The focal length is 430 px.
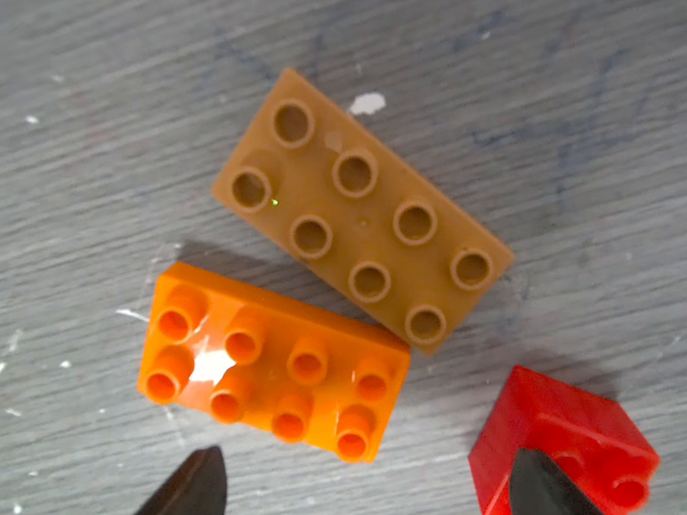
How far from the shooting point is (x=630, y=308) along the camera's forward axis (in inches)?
4.01

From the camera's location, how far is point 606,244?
97 millimetres

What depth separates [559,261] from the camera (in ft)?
0.328

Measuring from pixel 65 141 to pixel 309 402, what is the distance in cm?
8.1

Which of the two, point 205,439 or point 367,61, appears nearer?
point 367,61

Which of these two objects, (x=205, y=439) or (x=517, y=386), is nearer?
(x=517, y=386)

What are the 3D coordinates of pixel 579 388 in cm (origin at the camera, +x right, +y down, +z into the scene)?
(6.2, 3.2, 11.0)

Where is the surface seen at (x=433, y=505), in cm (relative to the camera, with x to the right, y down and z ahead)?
(2.7, 6.6, 12.8)

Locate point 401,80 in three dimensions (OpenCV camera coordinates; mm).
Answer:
(13, -36, 91)

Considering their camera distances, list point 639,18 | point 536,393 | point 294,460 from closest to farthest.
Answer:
1. point 639,18
2. point 536,393
3. point 294,460

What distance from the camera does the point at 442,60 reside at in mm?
88

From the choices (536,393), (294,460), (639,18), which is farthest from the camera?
(294,460)

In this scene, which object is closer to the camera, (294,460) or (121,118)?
(121,118)

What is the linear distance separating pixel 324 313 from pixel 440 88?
0.187 feet

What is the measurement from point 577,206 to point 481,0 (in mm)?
48

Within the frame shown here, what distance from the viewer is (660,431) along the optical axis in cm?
11.3

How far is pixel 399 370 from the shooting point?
10.4 cm

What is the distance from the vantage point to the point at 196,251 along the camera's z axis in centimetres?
11.1

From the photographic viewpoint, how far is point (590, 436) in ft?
0.308

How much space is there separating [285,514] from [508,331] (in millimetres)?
83

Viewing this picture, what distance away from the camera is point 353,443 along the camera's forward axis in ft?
0.363

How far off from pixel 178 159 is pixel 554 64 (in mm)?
87

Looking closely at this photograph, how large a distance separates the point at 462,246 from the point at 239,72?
60mm
